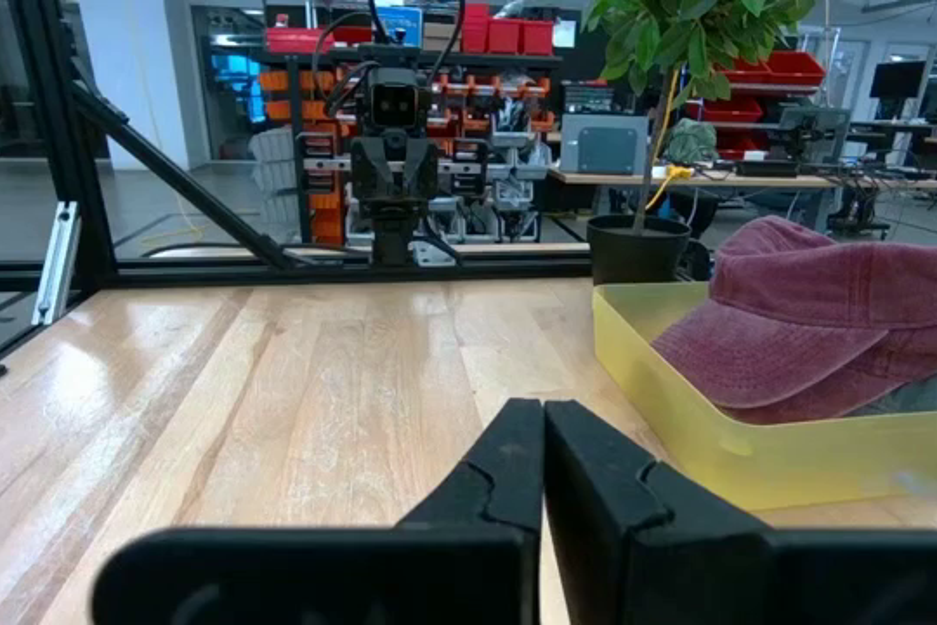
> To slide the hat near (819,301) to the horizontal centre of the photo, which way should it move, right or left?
left
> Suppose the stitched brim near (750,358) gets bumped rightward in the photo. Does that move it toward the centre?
no
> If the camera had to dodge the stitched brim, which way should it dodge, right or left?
left
